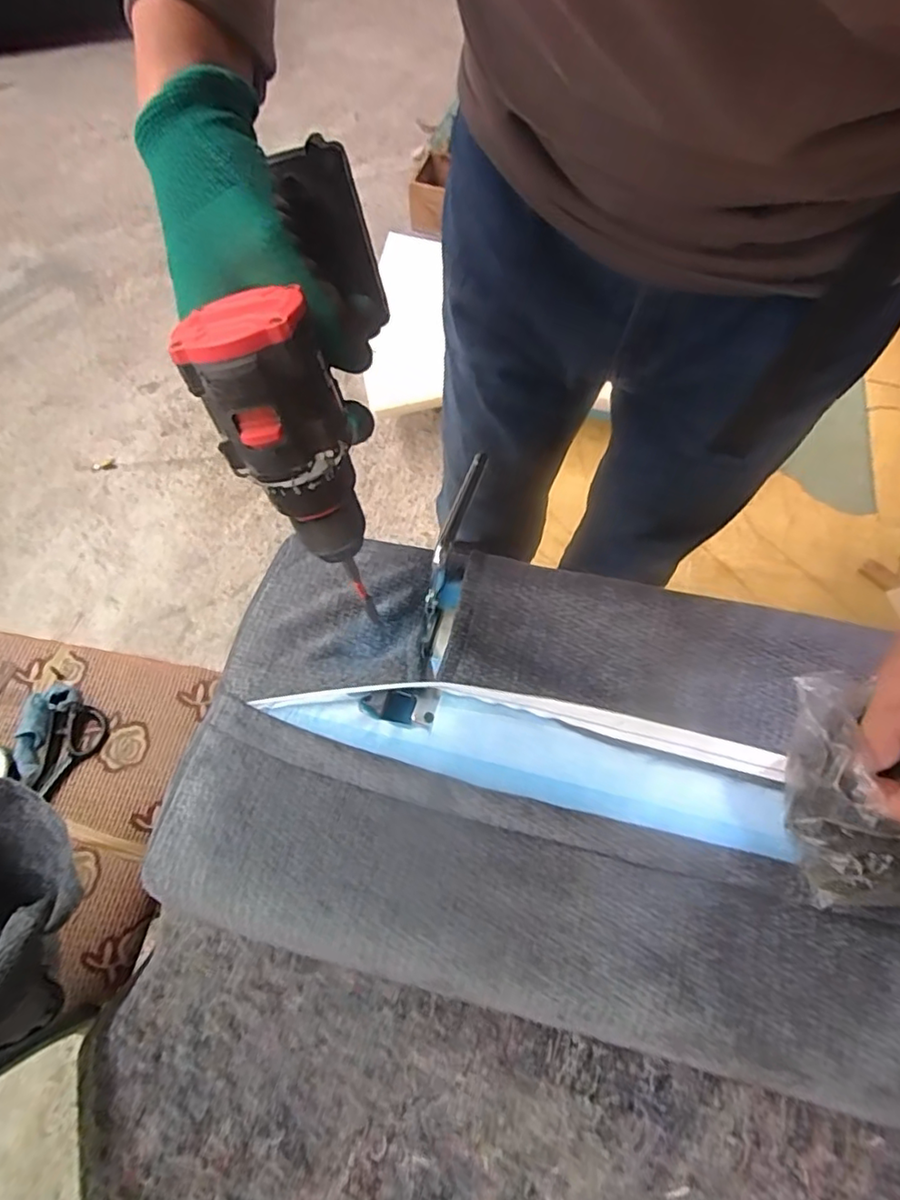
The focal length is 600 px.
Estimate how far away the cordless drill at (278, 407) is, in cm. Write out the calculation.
Edges: (330, 141), (312, 555)
Physical size: about 23.5 cm
Size in pixels = sqrt((330 - 312)^2 + (555 - 141)^2) = 414 px
Distance from the camera = focal length * physical size / size in pixels = 600 * 23.5 / 414 = 34.1 cm
